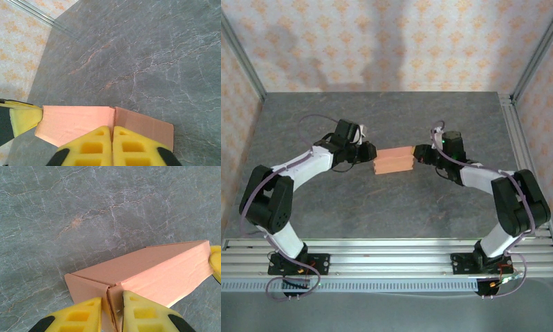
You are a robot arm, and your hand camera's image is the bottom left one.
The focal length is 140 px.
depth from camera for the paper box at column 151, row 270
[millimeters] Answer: The camera is 109 mm from the paper box at column 151, row 270.
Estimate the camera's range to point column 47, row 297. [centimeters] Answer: 15.9 cm.
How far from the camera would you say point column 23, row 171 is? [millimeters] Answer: Maybe 148 mm.
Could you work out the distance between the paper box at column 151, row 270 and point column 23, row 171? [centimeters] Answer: 16.9 cm or so.
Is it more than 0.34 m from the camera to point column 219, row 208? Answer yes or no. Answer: yes
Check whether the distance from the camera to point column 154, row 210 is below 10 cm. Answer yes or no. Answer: no
